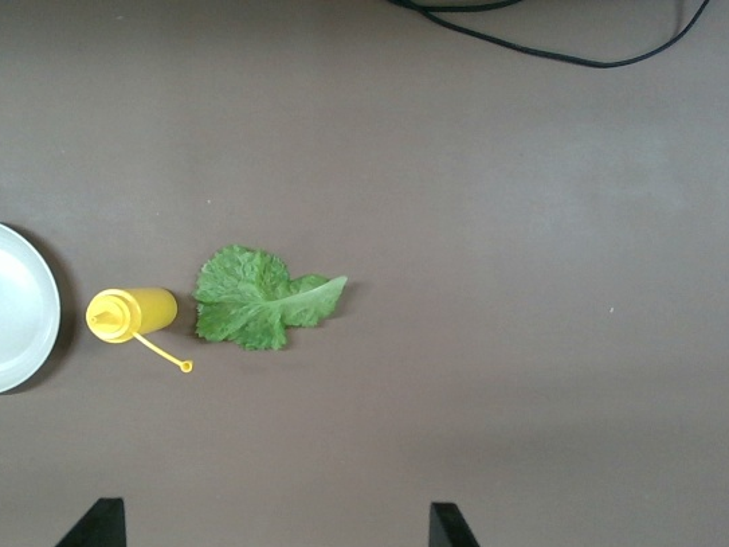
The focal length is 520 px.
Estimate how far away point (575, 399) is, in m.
0.611
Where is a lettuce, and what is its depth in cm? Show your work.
Location: (254, 299)
Opposite edges: (197, 283), (318, 322)
Apparent span = sqrt((318 - 197)^2 + (322 - 283)^2) = 127 px
Real span: about 14.2 cm
Depth = focal length * real span / apparent span = 520 * 14.2 / 127 = 58.1 cm
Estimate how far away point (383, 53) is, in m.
0.569
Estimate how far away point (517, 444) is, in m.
0.614
